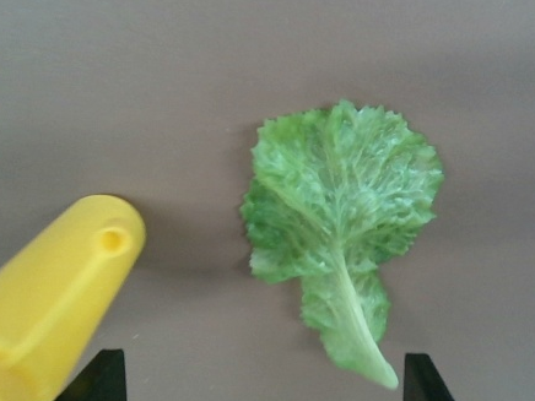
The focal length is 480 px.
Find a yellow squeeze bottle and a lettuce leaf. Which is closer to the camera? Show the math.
Yellow squeeze bottle: at (21, 310), depth ≈ 16.8 cm
Lettuce leaf: at (341, 215), depth ≈ 26.8 cm
Compare the depths: 16.8 < 26.8
Closer to the camera: yellow squeeze bottle
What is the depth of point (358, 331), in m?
0.276
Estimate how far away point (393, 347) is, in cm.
32.6
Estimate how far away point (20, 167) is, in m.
0.269
